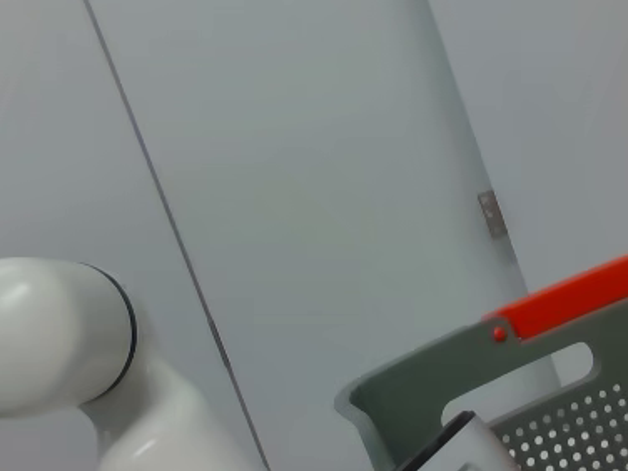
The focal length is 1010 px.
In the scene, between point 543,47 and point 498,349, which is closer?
point 498,349

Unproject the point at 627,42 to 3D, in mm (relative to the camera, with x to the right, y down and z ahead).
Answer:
(191, -118, 632)

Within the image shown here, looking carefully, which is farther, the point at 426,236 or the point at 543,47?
the point at 426,236

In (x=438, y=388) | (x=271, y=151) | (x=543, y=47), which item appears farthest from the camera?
(x=271, y=151)

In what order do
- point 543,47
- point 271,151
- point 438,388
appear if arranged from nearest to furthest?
1. point 438,388
2. point 543,47
3. point 271,151

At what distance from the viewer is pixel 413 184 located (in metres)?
0.847

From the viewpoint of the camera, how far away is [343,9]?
0.815 m

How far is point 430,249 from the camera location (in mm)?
858

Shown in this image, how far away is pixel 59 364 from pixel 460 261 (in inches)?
22.46

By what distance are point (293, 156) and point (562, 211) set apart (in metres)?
0.214

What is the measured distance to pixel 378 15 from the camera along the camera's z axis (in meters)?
0.822

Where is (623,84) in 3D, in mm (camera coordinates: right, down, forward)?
(195, -96, 651)

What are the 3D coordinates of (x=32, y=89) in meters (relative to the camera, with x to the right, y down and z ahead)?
(-0.217, -0.113, 0.770)

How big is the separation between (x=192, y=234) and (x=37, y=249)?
4.84 inches

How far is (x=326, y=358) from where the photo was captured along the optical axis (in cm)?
85.3

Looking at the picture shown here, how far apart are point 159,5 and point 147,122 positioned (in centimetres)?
9.1

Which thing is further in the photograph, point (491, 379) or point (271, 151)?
point (271, 151)

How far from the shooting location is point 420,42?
2.728 ft

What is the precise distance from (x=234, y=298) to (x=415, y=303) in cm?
15.5

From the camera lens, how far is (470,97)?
2.669 feet

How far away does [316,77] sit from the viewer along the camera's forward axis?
818mm

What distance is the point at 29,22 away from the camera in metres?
0.763

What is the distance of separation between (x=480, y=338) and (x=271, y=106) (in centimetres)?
29.2
